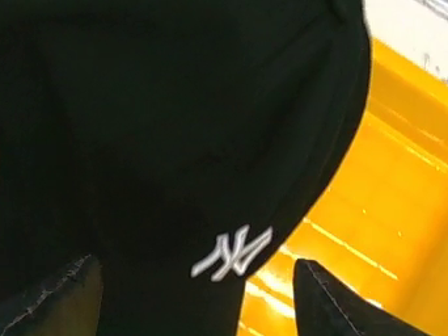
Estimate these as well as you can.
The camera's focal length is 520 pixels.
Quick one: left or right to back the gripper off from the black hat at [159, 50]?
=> Right
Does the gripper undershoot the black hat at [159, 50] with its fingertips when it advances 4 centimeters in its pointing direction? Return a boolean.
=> True
